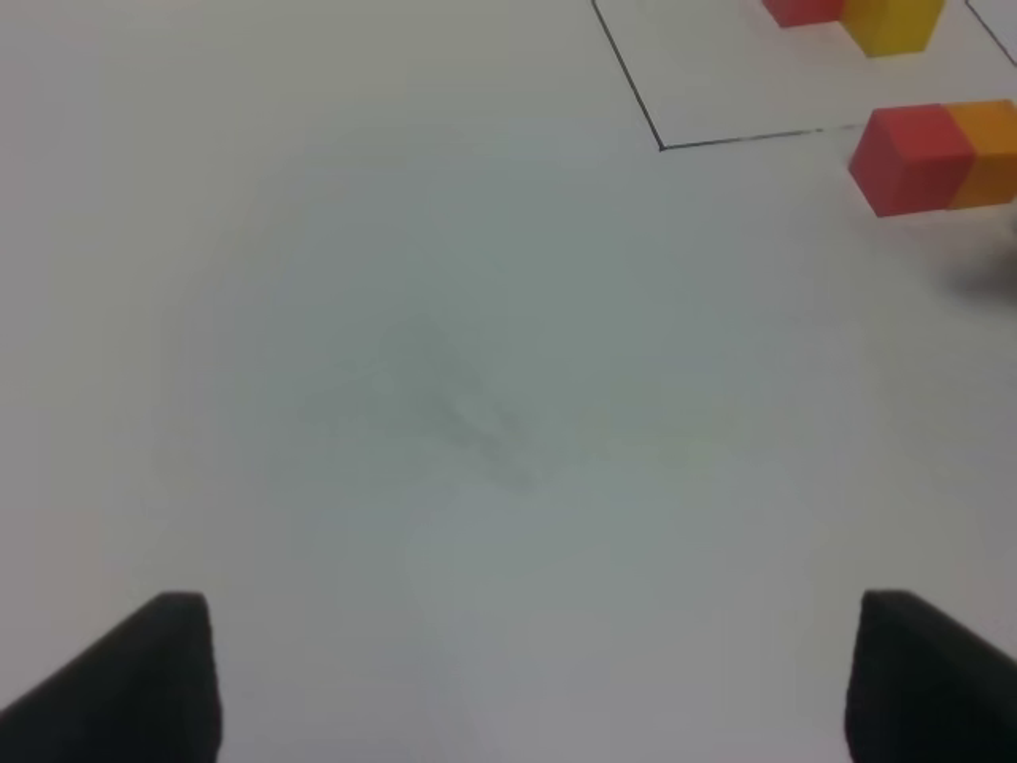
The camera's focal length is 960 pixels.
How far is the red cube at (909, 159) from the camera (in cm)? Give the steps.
Real size ≈ 5.6 cm
Endpoints: (850, 164), (975, 154)
Apparent size = √((975 - 850)² + (164 - 154)²) = 125 px
Depth = focal length × real size / apparent size = 960 × 5.6 / 125 = 43.0 cm
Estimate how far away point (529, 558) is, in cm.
34.0
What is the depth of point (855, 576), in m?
0.34
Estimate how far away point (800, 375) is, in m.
0.40
